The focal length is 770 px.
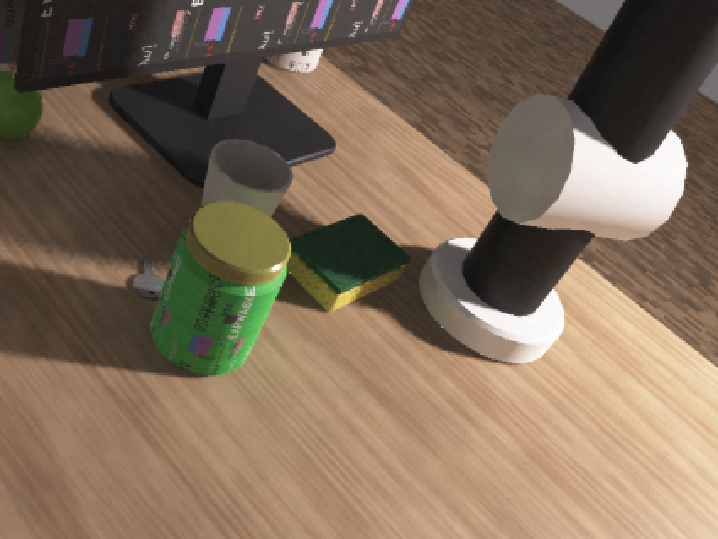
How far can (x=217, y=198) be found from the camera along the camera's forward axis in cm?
61.6

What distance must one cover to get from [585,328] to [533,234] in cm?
19.5

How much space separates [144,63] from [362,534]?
431 millimetres

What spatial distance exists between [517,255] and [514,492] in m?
0.198

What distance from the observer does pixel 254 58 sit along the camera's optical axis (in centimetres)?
78.1

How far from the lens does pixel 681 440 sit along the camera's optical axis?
0.745 meters

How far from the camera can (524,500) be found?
60.8 cm

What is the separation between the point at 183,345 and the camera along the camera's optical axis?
0.542m

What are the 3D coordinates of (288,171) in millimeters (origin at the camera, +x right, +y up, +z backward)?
(-60, 82, -642)

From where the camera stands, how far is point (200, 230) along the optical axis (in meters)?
0.510

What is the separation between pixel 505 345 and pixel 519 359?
0.026m

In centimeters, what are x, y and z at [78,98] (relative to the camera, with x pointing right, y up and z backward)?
(-28.5, 17.4, -76.0)

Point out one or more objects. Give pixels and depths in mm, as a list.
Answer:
- sponge (345,261): 690 mm
- key (147,281): 609 mm
- jar (220,288): 506 mm

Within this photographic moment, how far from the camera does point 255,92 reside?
2.929ft

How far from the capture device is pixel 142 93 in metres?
0.795
